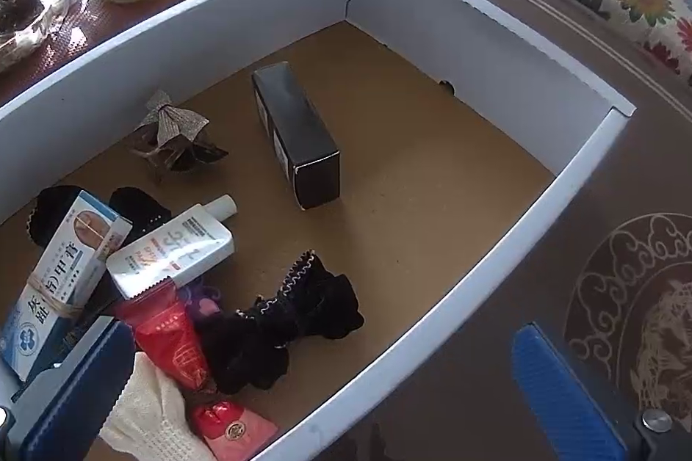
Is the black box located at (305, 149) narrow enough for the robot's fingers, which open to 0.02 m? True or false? False
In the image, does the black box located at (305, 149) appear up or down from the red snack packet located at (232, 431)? up
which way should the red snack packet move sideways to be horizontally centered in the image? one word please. right
